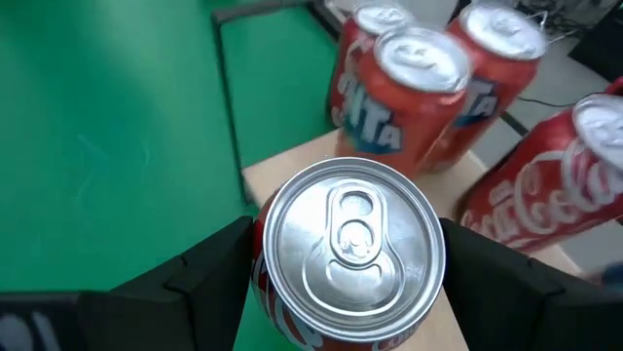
required fingertip move to reach the canned beverage located at (407,100)	37mm right, then 35mm up, then 72mm forward
remaining stroke from fingertips to the red can located at (546,195)	63mm
L/R of the red can located at (546,195) w.r.t. gripper	right
